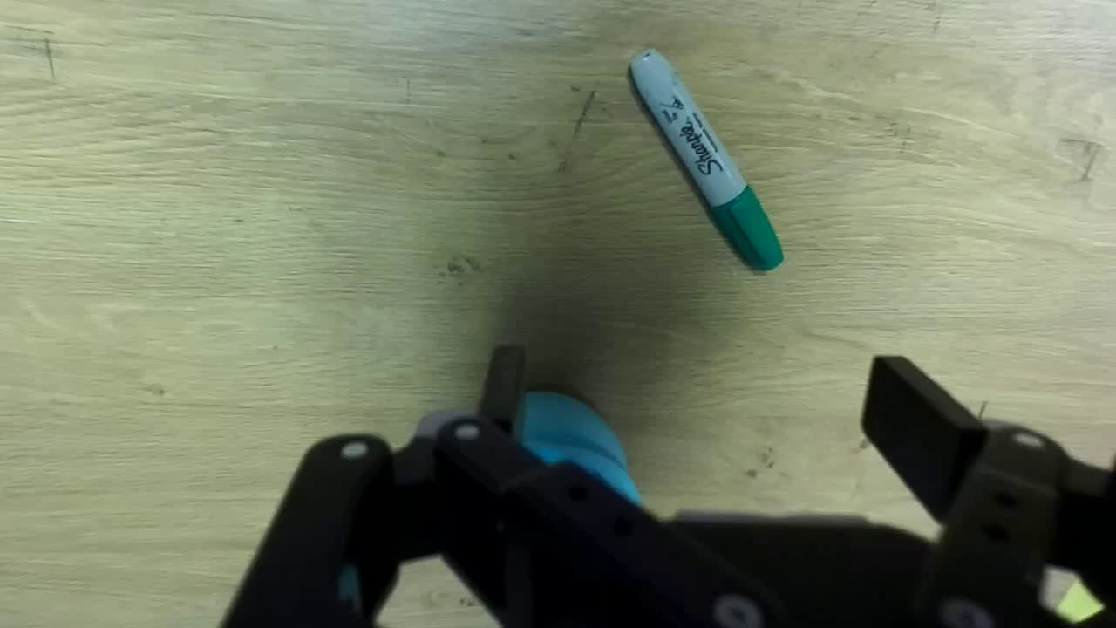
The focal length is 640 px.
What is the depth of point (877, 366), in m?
0.15
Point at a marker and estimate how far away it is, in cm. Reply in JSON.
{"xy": [738, 215], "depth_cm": 32.5}
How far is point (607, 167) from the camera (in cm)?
32.4
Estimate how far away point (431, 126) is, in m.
0.30
